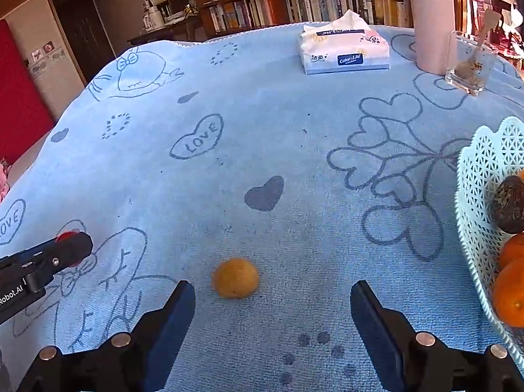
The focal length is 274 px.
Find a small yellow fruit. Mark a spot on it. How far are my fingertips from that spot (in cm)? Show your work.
Where the fingertips would meet: at (271, 291), depth ≈ 12.9 cm
Small yellow fruit: at (235, 277), depth ≈ 15.8 cm
Ahead = object depth − fingertip depth = 15.8 − 12.9 = 2.9 cm
Right of the fingertips ≈ -2.1 cm
Down from the fingertips ≈ 0.0 cm
Straight-line distance = √(ahead² + right² + down²) = √(2.9² + (-2.1)² + 0.0²) = 3.6 cm
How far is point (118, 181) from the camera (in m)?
0.281
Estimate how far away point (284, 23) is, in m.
1.360
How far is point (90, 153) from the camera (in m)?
0.331
